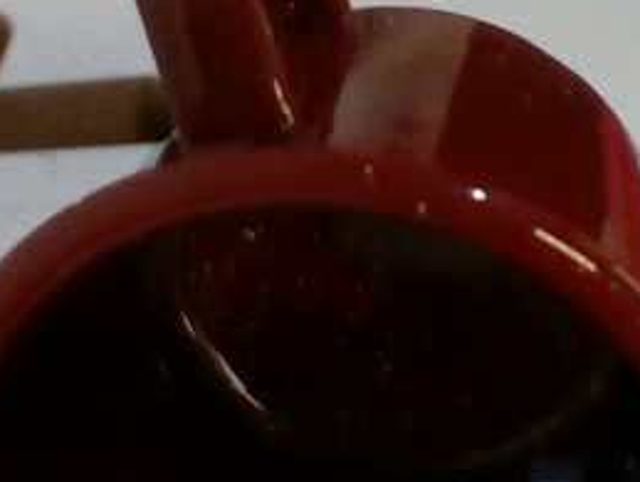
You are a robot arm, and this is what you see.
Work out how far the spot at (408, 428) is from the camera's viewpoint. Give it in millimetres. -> 214 millimetres.
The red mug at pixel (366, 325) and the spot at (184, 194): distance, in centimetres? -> 7.4 centimetres.
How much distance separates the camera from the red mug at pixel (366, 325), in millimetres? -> 211 millimetres.
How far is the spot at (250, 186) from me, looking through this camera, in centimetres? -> 13.9 centimetres.
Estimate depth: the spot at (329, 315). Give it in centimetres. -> 21.1 centimetres.
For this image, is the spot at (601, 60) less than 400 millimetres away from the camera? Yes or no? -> No.
